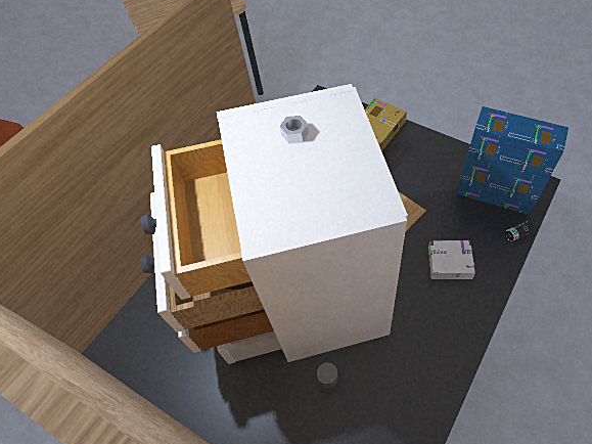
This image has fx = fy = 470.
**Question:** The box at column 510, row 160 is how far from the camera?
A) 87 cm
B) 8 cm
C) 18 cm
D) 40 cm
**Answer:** A) 87 cm

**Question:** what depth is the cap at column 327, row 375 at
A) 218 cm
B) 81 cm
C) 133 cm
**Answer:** B) 81 cm

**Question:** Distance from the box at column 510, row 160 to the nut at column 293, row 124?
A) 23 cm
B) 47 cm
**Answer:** B) 47 cm

